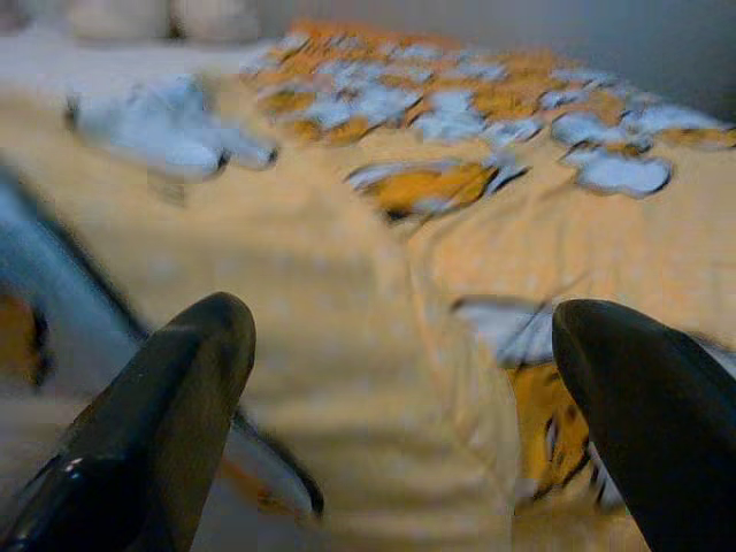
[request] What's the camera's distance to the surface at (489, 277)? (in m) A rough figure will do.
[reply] 0.35
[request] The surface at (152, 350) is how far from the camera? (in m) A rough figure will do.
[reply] 0.07
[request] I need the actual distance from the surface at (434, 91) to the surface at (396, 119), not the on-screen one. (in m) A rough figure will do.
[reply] 0.18
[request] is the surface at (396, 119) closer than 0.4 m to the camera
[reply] no
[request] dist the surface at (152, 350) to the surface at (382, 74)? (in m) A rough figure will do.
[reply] 0.88
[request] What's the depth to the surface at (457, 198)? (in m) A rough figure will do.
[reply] 0.43
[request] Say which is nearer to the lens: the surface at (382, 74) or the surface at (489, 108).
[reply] surface at (489, 108)
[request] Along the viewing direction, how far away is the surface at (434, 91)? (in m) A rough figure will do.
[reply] 0.78
